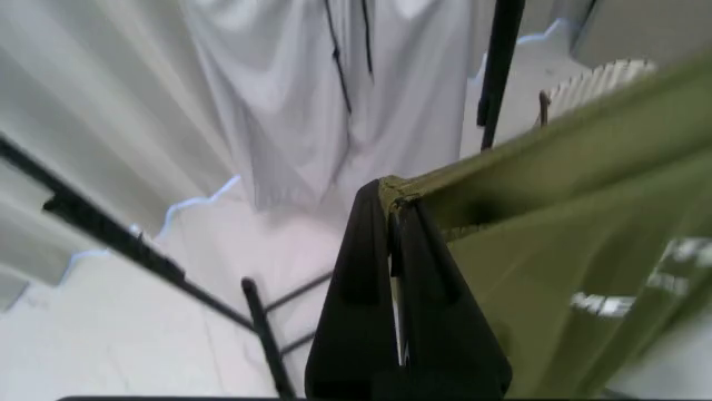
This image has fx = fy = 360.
Q1. am i right that point (75, 47) is further from camera than point (322, 244)
A1. no

Q2. Which of these two is further from the camera: point (198, 137), point (42, 56)?
A2. point (198, 137)

Q3. What's the distance between point (312, 129) and point (322, 244)? A rough figure will do.
A3. roughly 65cm

Q4. What distance separates point (312, 129) from the camera? A rough figure will do.
A4. roughly 60cm

Q5. From where this photo was taken, how far away is point (131, 312)? A rough figure will do.
A5. roughly 117cm

Q6. Point (75, 47) and point (42, 56): distance? A rough figure will do.
A6. roughly 7cm

Q7. Give an estimate of the distance between point (198, 137) and point (131, 312). A rough figure will do.
A7. roughly 61cm

Q8. Estimate how far from the lens point (78, 369) is. A rough figure will do.
A8. roughly 109cm

